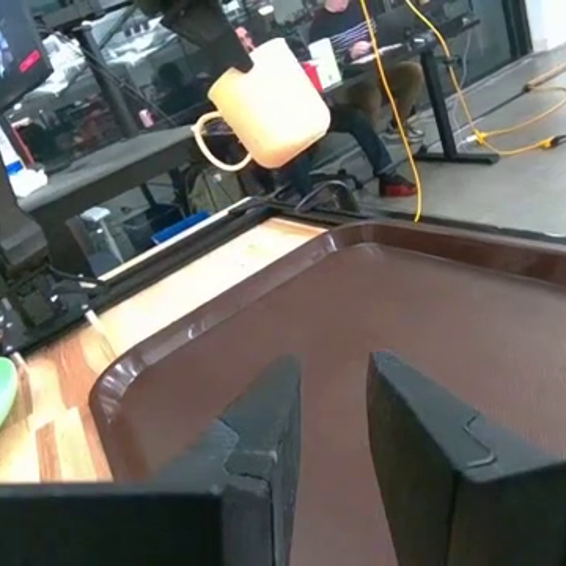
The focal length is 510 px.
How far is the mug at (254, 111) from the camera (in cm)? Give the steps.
Physical size ≈ 9.2 cm
Opposite edges: (226, 72), (290, 160)
Size in pixels = √((290 - 226)² + (160 - 72)²) = 109 px
Distance = focal length · physical size / size in pixels = 510 · 9.2 / 109 = 43.0 cm
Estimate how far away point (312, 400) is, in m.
0.375
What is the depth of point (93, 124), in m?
3.397
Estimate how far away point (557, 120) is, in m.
3.241
